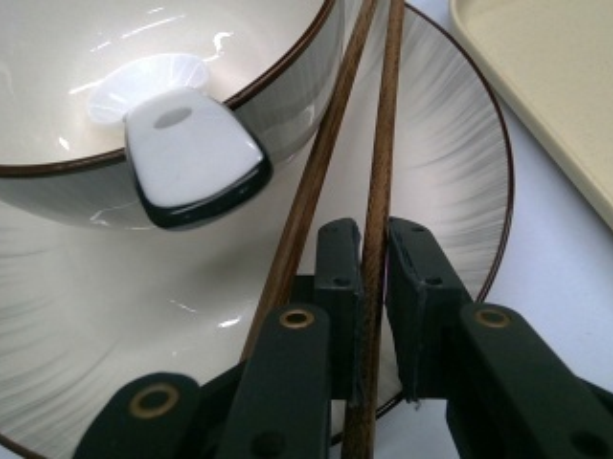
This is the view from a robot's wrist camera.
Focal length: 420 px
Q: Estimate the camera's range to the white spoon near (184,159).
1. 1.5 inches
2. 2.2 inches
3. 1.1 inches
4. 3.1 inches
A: 2.
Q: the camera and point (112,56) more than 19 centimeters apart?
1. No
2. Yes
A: 1.
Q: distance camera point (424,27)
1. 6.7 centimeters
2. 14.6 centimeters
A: 2.
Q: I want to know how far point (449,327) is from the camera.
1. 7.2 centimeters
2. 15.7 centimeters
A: 1.
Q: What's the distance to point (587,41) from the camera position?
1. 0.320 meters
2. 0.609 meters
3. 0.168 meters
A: 3.
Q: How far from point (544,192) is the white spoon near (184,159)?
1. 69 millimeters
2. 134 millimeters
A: 2.
